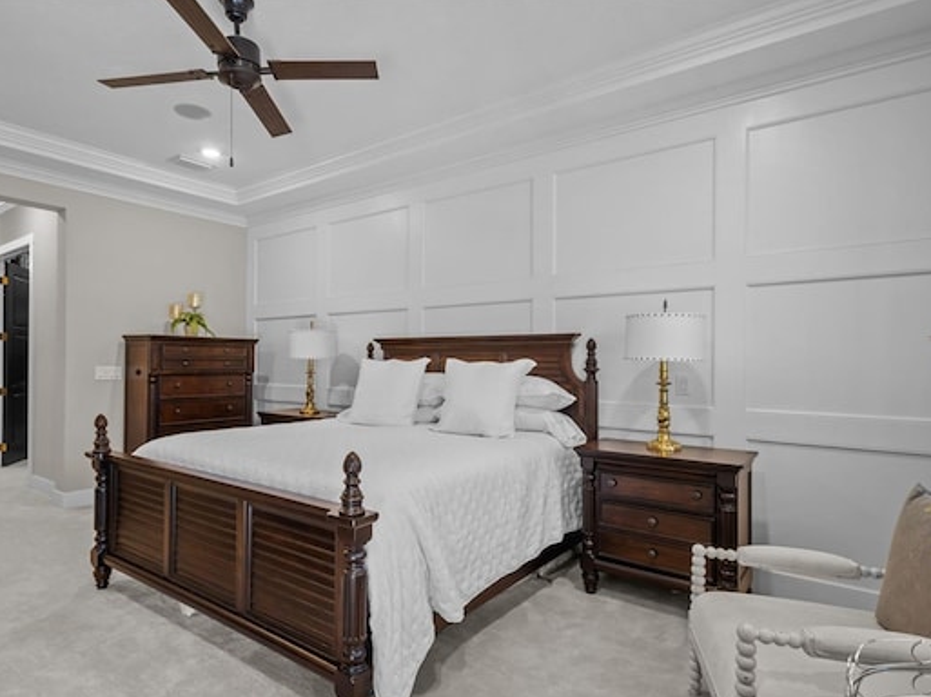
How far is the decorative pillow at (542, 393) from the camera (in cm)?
352.5
